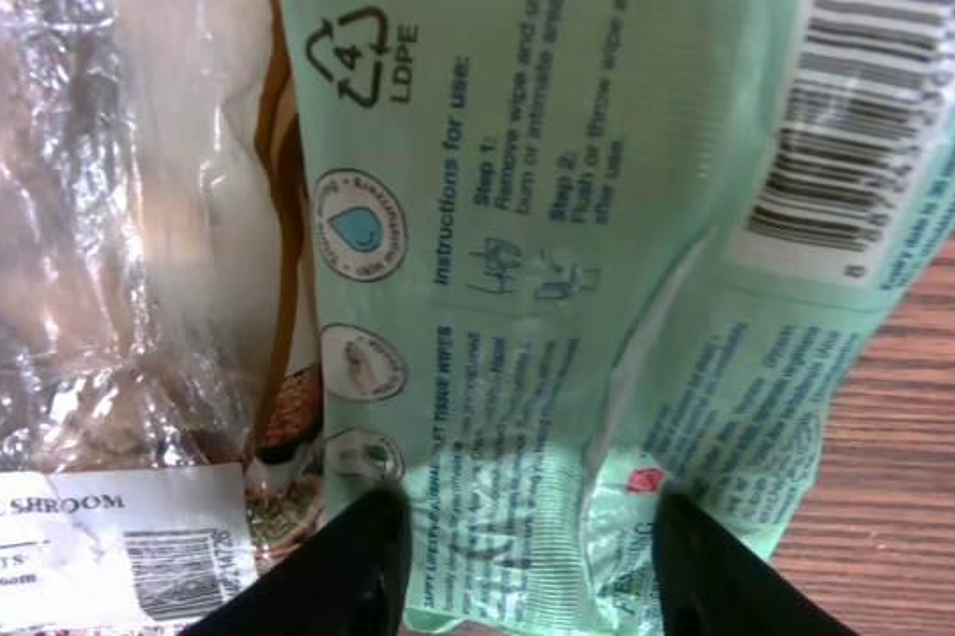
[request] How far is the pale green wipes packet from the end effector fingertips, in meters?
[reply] 0.059 m
